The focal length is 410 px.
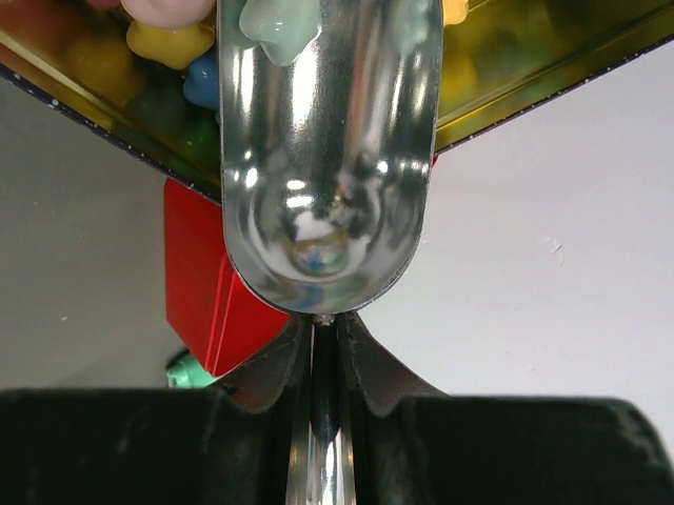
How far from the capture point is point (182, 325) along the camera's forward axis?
30.3 centimetres

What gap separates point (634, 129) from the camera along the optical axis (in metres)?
0.338

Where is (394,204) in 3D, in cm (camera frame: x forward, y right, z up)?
(12.1, 1.7, 1.5)

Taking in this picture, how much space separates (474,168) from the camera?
0.439 m

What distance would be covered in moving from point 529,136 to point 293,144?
1.153 feet

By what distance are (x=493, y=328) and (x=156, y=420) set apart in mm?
510

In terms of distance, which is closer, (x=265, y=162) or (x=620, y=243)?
(x=265, y=162)

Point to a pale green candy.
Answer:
(279,26)

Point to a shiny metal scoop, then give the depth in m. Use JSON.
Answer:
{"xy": [326, 158], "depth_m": 0.114}

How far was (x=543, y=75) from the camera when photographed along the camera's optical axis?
14.0 centimetres

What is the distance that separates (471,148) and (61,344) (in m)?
0.398

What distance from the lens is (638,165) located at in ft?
1.131

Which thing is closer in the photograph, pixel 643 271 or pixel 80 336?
pixel 80 336

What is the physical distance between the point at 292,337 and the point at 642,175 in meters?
0.372

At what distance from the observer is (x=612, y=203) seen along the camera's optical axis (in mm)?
368

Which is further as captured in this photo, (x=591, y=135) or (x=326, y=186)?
(x=591, y=135)

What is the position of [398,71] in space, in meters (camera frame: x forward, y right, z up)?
(0.109, 0.016, 0.049)

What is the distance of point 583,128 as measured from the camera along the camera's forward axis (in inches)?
14.20

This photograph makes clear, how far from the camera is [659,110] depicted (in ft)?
1.062
